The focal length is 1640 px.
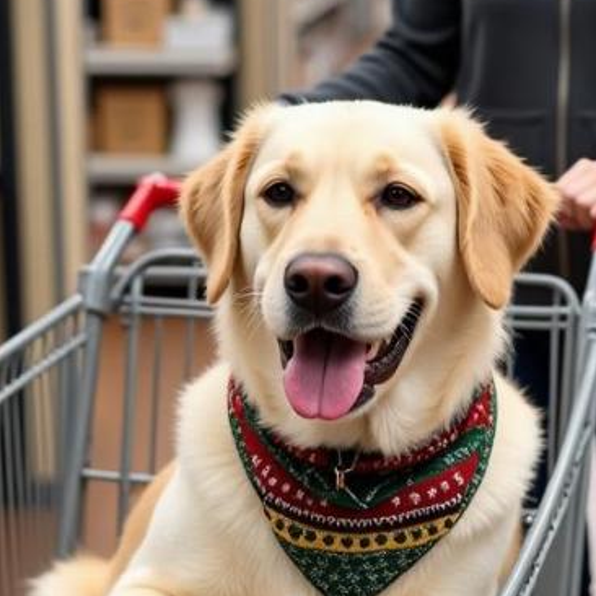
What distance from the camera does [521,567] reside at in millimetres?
1481

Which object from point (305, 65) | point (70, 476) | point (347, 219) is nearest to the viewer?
point (347, 219)

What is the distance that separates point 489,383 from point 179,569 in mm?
392

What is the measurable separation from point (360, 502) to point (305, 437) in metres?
0.09

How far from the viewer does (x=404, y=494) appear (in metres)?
1.64

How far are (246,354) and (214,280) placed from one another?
3.4 inches

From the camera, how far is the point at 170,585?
5.50ft

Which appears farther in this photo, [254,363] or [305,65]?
[305,65]

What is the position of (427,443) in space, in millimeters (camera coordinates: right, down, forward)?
(133, 150, 1692)

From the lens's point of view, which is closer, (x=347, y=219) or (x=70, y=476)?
(x=347, y=219)

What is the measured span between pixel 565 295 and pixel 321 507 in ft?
2.44

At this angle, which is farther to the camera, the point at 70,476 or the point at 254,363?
the point at 70,476

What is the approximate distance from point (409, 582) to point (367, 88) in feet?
3.05

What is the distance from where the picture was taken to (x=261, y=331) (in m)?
1.71

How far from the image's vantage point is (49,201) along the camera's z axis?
14.9ft

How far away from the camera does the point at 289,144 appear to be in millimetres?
1704

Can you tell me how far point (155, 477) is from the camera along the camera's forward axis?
211 cm

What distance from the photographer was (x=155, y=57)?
288 inches

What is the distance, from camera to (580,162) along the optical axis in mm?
2074

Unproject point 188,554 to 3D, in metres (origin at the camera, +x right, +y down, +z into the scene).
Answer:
(-0.11, 0.26, 1.69)

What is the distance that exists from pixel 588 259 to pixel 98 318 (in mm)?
702

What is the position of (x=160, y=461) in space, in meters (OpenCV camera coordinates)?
(-0.23, 0.27, 2.76)

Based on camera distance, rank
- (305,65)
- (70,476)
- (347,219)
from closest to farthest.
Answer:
1. (347,219)
2. (70,476)
3. (305,65)
